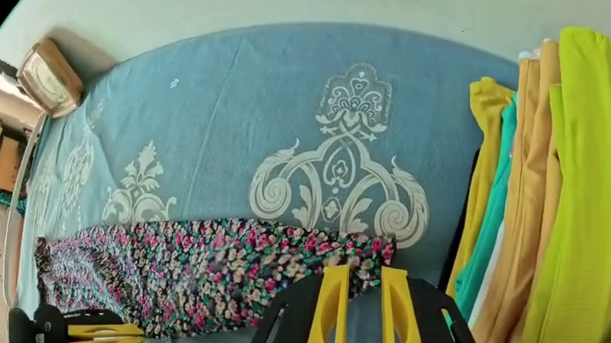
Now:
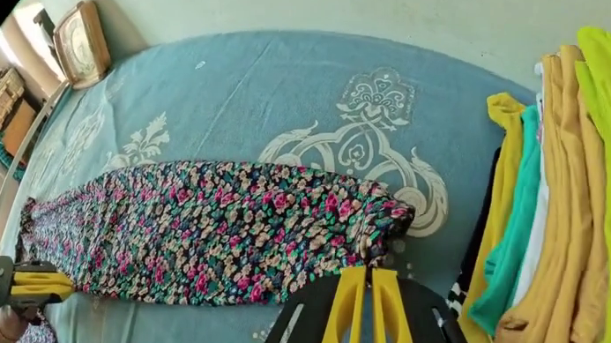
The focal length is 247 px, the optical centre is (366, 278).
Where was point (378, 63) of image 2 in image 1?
[353, 59]
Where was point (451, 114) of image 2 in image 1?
[432, 110]
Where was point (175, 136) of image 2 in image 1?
[168, 167]
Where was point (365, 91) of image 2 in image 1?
[342, 95]
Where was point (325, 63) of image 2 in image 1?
[299, 67]
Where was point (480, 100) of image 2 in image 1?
[462, 89]
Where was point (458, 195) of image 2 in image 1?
[438, 202]
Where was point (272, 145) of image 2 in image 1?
[261, 170]
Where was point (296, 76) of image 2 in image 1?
[272, 88]
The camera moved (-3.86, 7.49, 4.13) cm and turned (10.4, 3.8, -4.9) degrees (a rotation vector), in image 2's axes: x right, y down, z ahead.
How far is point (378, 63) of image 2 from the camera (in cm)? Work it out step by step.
Same point in image 1: (353, 59)
Lens distortion: too large to triangulate
Depth ~ 34.7 cm
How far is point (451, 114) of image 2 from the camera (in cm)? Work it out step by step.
Same point in image 1: (432, 110)
Lens distortion: too large to triangulate
Depth ~ 33.7 cm
